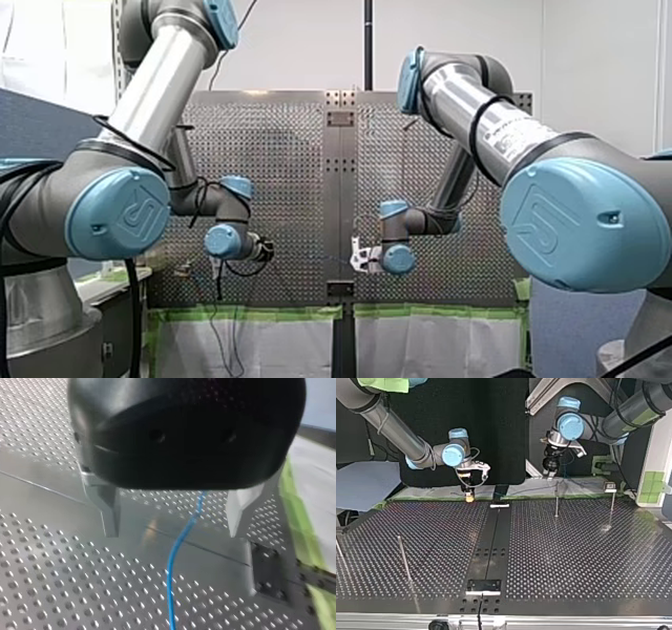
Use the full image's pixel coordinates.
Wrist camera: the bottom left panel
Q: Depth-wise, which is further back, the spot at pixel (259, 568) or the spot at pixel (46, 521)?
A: spot at pixel (259, 568)
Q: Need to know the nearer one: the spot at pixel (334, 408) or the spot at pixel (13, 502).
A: spot at pixel (13, 502)
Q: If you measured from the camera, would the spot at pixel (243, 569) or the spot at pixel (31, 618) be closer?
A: spot at pixel (31, 618)
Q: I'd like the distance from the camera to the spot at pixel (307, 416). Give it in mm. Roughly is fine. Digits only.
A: 1084
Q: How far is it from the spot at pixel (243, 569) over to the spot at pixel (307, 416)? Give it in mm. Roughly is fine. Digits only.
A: 815
